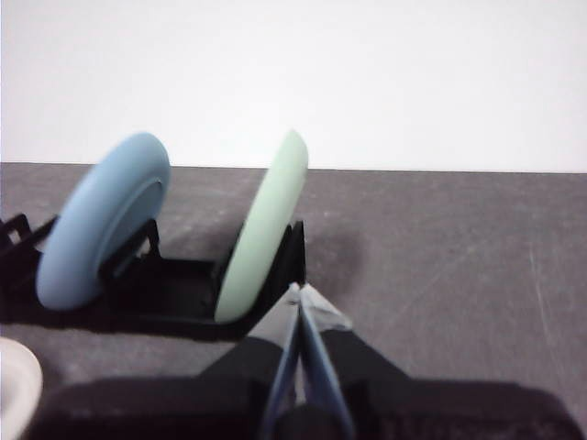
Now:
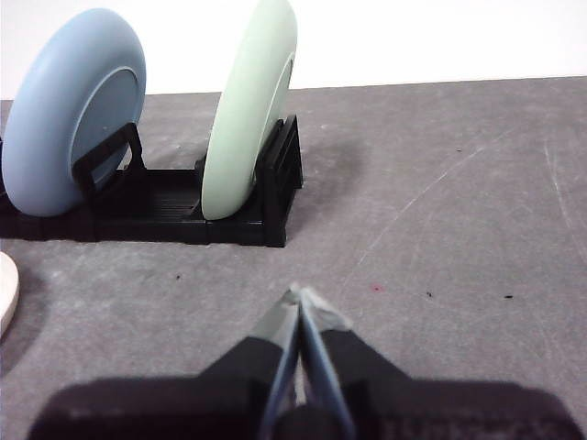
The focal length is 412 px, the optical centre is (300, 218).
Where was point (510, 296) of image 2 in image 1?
hidden
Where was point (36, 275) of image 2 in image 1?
[55, 368]
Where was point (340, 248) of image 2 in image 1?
hidden
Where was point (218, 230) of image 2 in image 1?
[227, 330]
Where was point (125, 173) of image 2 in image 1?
[142, 263]
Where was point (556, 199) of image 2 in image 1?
[539, 312]
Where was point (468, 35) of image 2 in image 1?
[461, 132]
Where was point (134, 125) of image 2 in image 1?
[154, 220]
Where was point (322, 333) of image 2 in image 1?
on the gripper
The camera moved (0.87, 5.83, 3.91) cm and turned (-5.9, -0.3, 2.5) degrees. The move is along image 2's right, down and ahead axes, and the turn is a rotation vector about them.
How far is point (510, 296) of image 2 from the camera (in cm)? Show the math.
Same point in image 1: hidden, so can't triangulate
Depth by eye: about 29.2 cm
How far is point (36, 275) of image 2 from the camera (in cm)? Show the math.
Same point in image 1: (55, 368)
Lens distortion: small
Corrected for the turn = (55, 368) rotated by (5.9, 0.3, -2.5) degrees = (71, 331)
Parallax in y = 331 - 275 = 56 px
Pixels from centre = 331 - 218 = 113 px
Depth = (focal length * move down - pixels from centre * move ahead) / parallax = (412 * 5.83 - 113 * 3.91) / 56 = (2401.96 - 441.83) / 56 = 1960.13 / 56 = 35.0 cm
